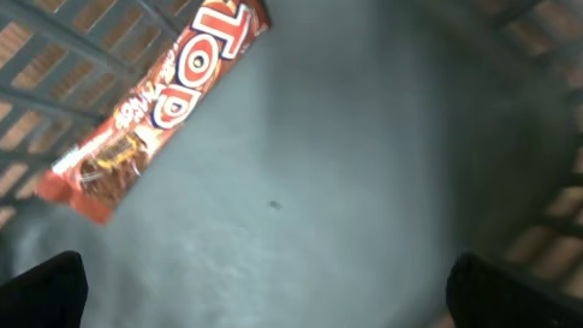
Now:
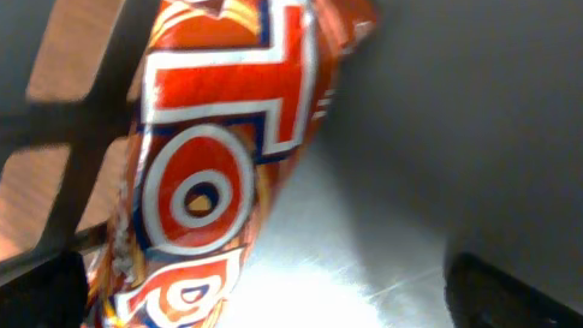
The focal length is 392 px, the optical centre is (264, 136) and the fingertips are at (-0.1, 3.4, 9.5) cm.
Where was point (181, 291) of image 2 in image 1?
[172, 103]
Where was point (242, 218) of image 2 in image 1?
[207, 77]
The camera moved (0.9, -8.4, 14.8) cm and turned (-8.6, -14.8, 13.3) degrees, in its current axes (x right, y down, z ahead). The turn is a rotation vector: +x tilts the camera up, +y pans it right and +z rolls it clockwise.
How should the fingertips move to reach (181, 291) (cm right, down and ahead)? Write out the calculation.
In image 1: (172, 103)
Lens distortion: small
Corrected for the turn = (172, 103) rotated by (8.6, 14.8, -13.3) degrees = (262, 55)
Shift in y = 55 - 291 = -236 px
Pixels from centre = 55 - 136 = -81 px
Depth = (focal length × move down - pixels from centre × move ahead) / shift = (392 × (-8.4) - (-81) × 14.8) / (-236) = (-3292.8 - (-1198.8)) / (-236) = -2094 / (-236) = 8.9 cm
Right of the camera = (x - centre x) × depth / focal length = (181 - 264) × 8.9 / 392 = -1.9 cm
Down from the camera = (y - centre y) × depth / focal length = (291 - 136) × 8.9 / 392 = 3.5 cm
Offset = (right, down, depth) - fingertips = (-1.9, 3.5, 8.9) - (-0.1, 3.4, 9.5) = (-1.8, 0.1, -0.6) cm
Is that point where the fingertips would close? yes
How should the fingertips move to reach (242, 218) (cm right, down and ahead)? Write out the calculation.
In image 1: (207, 77)
Lens distortion: small
Corrected for the turn = (207, 77) rotated by (8.6, 14.8, -13.3) degrees = (289, 19)
Shift in y = 19 - 218 = -199 px
Pixels from centre = 19 - 136 = -117 px
Depth = (focal length × move down - pixels from centre × move ahead) / shift = (392 × (-8.4) - (-117) × 14.8) / (-199) = (-3292.8 - (-1731.6)) / (-199) = -1561.2 / (-199) = 7.8 cm
Right of the camera = (x - centre x) × depth / focal length = (242 - 264) × 7.8 / 392 = -0.4 cm
Down from the camera = (y - centre y) × depth / focal length = (218 - 136) × 7.8 / 392 = 1.6 cm
Offset = (right, down, depth) - fingertips = (-0.4, 1.6, 7.8) - (-0.1, 3.4, 9.5) = (-0.3, -1.8, -1.7) cm
Is that point where the fingertips would close? no
